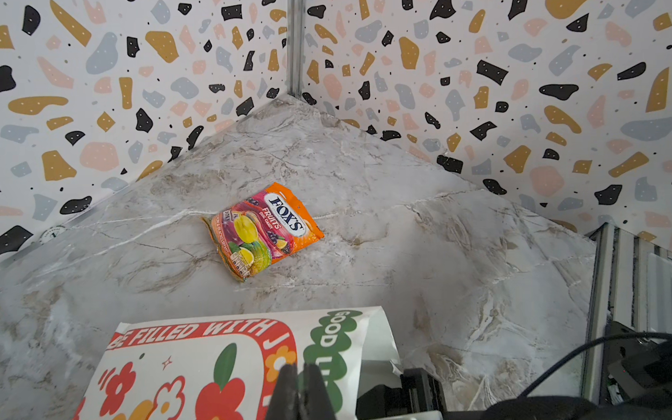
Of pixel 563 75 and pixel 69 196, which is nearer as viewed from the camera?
pixel 69 196

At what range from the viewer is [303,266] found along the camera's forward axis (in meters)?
0.474

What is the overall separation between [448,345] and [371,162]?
1.166 feet

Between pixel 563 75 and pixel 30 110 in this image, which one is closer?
pixel 30 110

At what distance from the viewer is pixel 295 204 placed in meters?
0.523

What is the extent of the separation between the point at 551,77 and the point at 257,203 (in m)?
0.534

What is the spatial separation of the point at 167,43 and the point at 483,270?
2.083ft

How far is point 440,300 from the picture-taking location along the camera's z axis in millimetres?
472

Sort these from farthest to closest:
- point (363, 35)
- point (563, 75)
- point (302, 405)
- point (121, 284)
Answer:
point (363, 35)
point (563, 75)
point (121, 284)
point (302, 405)

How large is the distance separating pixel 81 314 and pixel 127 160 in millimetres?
269

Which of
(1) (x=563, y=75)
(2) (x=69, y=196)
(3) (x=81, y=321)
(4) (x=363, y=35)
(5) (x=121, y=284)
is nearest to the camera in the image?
(3) (x=81, y=321)

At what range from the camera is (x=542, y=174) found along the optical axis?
646mm

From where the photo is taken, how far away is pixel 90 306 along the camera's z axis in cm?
38.3

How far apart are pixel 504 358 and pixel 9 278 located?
2.271ft

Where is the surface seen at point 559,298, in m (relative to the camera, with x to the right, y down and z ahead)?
(0.338, 0.127, 0.506)

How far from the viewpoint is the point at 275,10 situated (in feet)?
2.206

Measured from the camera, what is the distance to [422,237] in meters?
0.544

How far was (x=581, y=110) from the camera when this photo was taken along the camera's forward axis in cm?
56.4

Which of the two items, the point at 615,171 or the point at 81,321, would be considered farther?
the point at 615,171

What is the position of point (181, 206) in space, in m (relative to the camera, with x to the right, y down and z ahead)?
(-0.272, -0.005, 0.513)

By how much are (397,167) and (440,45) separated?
23.1 cm

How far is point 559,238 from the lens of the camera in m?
0.590

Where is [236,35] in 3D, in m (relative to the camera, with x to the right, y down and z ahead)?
(-0.207, -0.334, 0.613)
